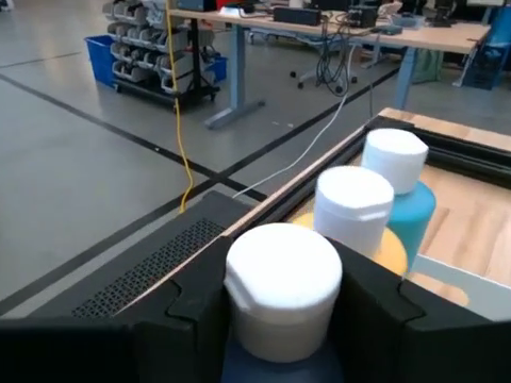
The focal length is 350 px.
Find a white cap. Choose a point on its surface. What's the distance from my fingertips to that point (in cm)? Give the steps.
Where the fingertips would meet: at (276, 255), depth ≈ 11.0 cm
White cap: at (394, 155), depth ≈ 14.9 cm
Forward = object depth − fingertip depth = 14.9 − 11.0 = 3.9 cm
Right of the fingertips ≈ 5.5 cm
Down from the fingertips ≈ -3.6 cm
Total distance = √(forward² + right² + down²) = √(3.9² + 5.5² + (-3.6)²) = 7.6 cm
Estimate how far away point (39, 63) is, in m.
3.989
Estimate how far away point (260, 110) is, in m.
2.931
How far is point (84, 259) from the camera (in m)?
1.480
